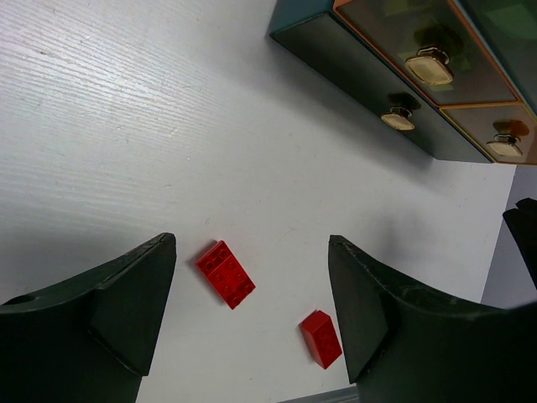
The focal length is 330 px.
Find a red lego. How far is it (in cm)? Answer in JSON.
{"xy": [317, 329], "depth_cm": 37.8}
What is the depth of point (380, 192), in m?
0.433
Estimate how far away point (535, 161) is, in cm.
38.3
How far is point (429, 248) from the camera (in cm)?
52.5
